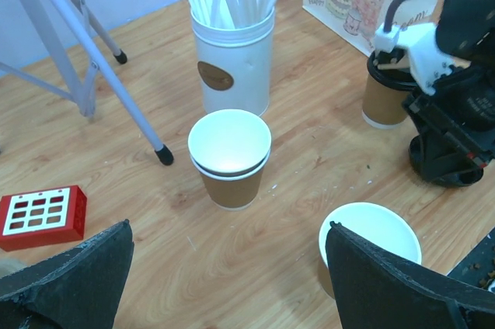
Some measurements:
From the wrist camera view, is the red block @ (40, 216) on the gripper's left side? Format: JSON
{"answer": true}
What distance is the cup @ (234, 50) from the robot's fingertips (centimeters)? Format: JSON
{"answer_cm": 32.0}
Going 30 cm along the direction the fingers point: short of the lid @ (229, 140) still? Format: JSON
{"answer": false}
